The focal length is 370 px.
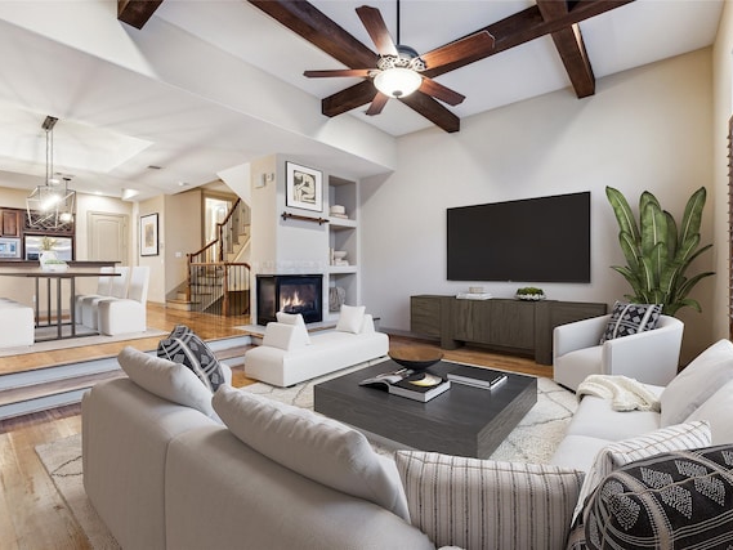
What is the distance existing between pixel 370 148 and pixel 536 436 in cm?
468

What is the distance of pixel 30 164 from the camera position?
6.00 meters

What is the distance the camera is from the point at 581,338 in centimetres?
368

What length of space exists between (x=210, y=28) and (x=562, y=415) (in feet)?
15.0

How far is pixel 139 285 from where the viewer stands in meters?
5.13

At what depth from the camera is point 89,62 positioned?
10.1 feet

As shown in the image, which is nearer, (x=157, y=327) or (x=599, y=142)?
(x=599, y=142)

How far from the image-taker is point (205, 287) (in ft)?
25.2

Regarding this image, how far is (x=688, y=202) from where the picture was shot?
3707 millimetres

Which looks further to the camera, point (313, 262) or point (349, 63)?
point (313, 262)

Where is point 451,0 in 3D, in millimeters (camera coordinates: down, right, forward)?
(-2382, 737, 3252)

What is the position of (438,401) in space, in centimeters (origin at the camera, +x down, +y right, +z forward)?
(80, 46, 238)

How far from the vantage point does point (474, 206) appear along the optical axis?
5535 millimetres

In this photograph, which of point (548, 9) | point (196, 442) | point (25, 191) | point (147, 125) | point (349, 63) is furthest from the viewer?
point (25, 191)

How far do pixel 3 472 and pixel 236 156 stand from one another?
4.57 m

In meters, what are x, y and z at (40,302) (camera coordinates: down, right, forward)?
(0.48, -5.73, 6.56)

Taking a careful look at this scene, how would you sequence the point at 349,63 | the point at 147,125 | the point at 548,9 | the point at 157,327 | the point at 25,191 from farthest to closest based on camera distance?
1. the point at 25,191
2. the point at 157,327
3. the point at 147,125
4. the point at 349,63
5. the point at 548,9

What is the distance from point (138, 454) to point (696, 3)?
17.0 feet

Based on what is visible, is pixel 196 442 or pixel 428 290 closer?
pixel 196 442

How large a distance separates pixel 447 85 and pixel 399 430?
4.26 meters

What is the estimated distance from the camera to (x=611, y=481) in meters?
0.59

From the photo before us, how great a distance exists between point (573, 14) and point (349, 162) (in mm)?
3526

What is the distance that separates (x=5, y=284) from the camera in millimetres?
6228
